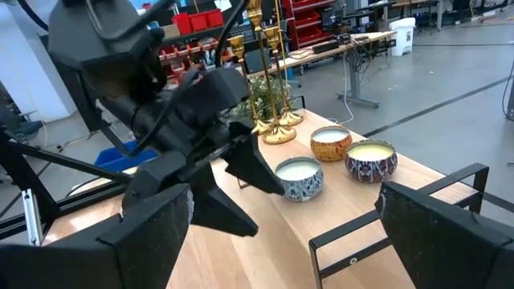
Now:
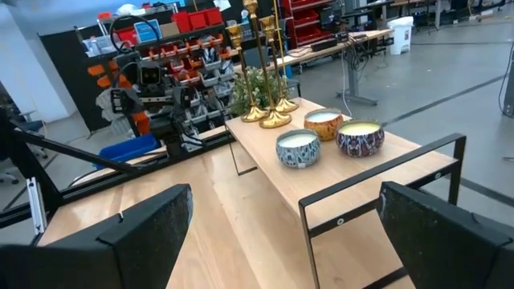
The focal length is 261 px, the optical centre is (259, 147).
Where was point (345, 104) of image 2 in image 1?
[347, 107]
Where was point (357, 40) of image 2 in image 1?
[359, 42]
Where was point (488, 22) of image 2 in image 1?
[490, 24]
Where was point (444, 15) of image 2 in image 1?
[446, 16]
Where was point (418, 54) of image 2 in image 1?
[419, 55]
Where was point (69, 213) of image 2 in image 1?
[66, 225]
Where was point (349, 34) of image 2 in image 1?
[351, 36]
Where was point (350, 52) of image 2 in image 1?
[352, 54]
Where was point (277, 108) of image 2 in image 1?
[281, 122]
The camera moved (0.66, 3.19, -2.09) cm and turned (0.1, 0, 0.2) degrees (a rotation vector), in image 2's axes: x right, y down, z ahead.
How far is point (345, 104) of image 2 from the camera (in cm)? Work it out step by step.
In image 1: (347, 107)
Lens distortion: small
Without the rotation = (347, 107) rotated by (-0.1, 0, -0.2) degrees = (347, 107)
Shift in y = 107 − 104 = 3 px, too small to triangulate
Depth ≈ 324.0 cm
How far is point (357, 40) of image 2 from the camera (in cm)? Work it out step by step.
In image 1: (359, 42)
Lens distortion: small
Without the rotation = (359, 42) rotated by (-0.1, 0, -0.2) degrees = (359, 42)
Shift in x = 359 − 357 = 2 px, too small to triangulate
Depth ≈ 272.5 cm
